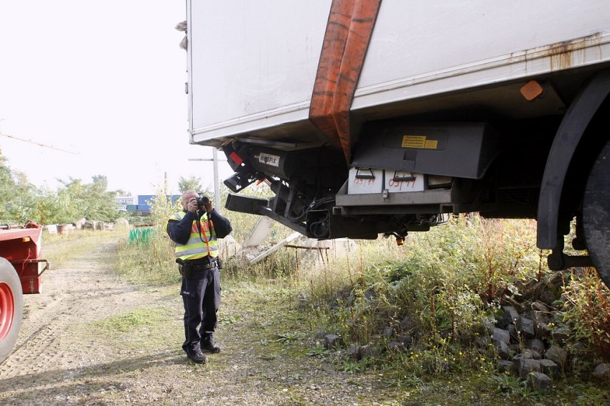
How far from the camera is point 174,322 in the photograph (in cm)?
648

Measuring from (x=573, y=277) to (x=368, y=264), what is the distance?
8.81 feet

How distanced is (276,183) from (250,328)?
294 centimetres

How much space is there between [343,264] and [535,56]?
530 cm

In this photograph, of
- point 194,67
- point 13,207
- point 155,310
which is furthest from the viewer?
point 13,207

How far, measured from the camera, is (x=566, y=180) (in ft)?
7.83

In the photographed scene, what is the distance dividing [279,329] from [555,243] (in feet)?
14.7

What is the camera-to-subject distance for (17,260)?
18.0 ft

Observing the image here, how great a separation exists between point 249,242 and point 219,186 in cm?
682

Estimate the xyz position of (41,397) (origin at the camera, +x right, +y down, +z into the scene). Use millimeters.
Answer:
(-2325, 1722, 3957)

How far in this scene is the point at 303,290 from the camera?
7434 mm

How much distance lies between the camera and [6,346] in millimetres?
4438

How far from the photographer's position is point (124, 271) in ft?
38.9

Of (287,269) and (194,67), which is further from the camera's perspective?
(287,269)

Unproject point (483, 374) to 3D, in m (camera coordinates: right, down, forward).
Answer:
(1.56, 1.51, 3.92)

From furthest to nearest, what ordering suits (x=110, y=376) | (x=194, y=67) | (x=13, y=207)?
(x=13, y=207), (x=110, y=376), (x=194, y=67)

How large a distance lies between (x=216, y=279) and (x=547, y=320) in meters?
3.40

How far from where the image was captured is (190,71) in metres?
3.78

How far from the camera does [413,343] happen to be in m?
4.51

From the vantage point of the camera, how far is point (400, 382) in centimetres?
401

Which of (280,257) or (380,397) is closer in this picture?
(380,397)

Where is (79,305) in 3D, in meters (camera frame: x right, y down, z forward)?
(-3.92, 1.78, 7.77)

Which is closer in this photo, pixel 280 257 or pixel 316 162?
pixel 316 162
